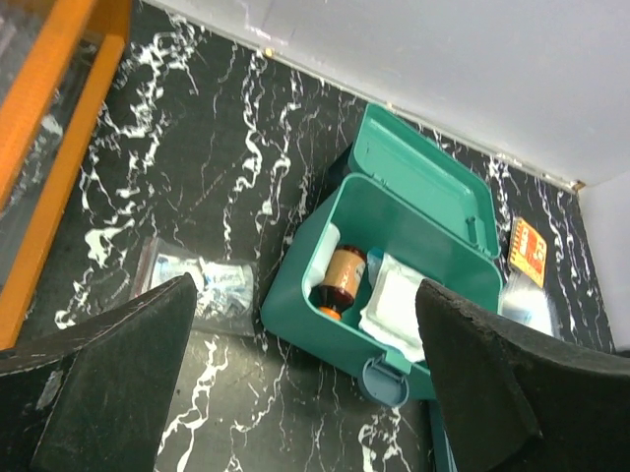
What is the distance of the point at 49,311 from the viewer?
1.104ft

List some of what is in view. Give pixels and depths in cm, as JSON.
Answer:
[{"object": "medicine kit", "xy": [304, 324], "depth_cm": 34.4}]

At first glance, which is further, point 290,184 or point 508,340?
point 290,184

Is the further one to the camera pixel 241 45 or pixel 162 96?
pixel 241 45

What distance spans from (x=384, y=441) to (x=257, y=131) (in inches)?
16.03

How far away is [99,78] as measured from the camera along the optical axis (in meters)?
0.416

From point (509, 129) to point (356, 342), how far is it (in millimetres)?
597

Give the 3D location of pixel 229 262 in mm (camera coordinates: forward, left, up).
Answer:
(419, 84, -25)

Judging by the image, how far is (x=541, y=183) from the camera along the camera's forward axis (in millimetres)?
778

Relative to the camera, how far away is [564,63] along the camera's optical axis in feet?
1.955

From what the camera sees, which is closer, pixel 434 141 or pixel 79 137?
pixel 79 137

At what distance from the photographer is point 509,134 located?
73.5cm

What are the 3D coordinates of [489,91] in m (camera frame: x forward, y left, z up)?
(0.651, -0.309, 0.250)

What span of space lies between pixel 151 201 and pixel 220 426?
240mm

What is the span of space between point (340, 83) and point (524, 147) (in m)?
0.414

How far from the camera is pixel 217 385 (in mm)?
375

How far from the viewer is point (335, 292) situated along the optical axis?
42.2cm

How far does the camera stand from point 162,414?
11.8 centimetres
